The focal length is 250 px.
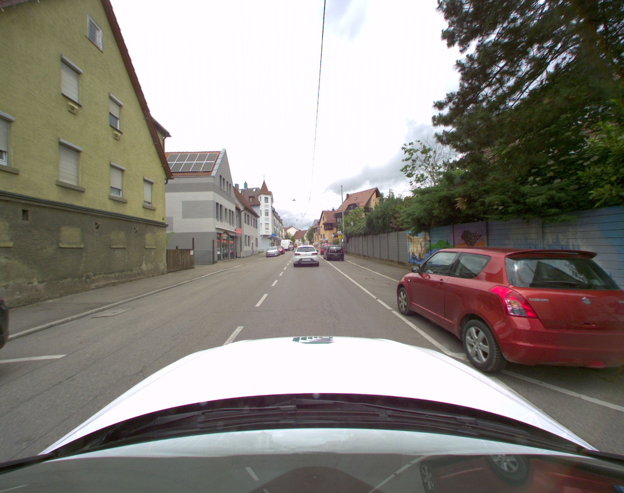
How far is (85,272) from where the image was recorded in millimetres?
9116

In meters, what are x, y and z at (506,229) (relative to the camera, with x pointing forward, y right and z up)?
(7.38, 5.73, 0.49)

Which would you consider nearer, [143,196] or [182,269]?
[143,196]

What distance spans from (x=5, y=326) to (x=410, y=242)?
14267 mm

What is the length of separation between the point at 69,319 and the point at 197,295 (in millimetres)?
3026

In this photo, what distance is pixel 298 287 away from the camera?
28.8 ft

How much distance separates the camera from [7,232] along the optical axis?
6.66 m

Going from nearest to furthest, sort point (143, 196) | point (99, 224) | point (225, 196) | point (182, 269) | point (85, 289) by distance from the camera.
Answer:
point (85, 289)
point (99, 224)
point (143, 196)
point (182, 269)
point (225, 196)

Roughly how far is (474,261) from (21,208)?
11.4 m

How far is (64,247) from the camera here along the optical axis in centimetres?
828

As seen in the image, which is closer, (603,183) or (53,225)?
(603,183)

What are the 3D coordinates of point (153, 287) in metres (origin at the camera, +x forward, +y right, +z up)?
(10.28, -6.58, -1.66)

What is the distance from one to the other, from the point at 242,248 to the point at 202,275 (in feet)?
65.6

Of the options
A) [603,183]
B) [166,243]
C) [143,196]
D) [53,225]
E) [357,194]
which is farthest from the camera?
[357,194]

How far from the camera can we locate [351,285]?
9002mm

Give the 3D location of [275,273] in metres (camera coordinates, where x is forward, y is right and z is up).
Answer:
(13.41, -1.96, -1.41)

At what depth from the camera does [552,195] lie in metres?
5.27

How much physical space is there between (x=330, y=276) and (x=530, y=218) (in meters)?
7.28

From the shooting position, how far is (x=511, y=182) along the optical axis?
6727mm

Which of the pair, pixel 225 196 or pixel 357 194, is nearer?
pixel 225 196

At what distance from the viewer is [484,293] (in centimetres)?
306

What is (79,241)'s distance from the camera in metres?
8.88

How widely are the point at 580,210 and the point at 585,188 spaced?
62 cm
